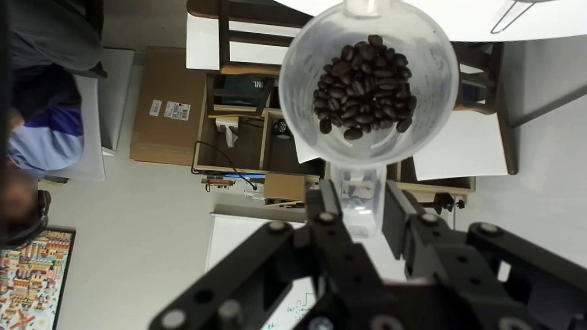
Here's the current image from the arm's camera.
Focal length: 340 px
Q1. what depth is the point at <65, 211> at
Report lengths in mm.
A1. Approx. 1989 mm

Q2. The jug @ <300, 91> vs the point at <259, 28>, which is nearer the lens?
A2. The jug @ <300, 91>

Q3. In terms of depth, which comes first from the camera: the point at <73, 209> or the point at <479, 268>?
A3. The point at <479, 268>

Q4. Can you tell how much farther the camera is from the point at <95, 313> than from the point at <463, 133>, in mm?
A4. Approx. 579 mm

Q5. What is the distance between the camera and the point at <32, 30>, in mm?
A5. Approx. 781 mm

Q6. If I drew a straight line from the point at <32, 30> to the jug @ <300, 91>, how long would it be, in mm?
A6. Approx. 903 mm

